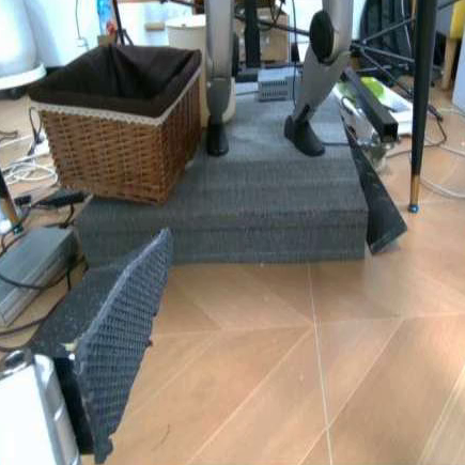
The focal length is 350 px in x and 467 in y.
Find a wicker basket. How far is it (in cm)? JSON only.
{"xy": [122, 118], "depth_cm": 81.8}
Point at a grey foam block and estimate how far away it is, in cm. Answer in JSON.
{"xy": [235, 199], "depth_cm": 92.9}
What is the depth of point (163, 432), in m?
0.609
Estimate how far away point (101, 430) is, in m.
0.077
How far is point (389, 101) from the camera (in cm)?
162.7
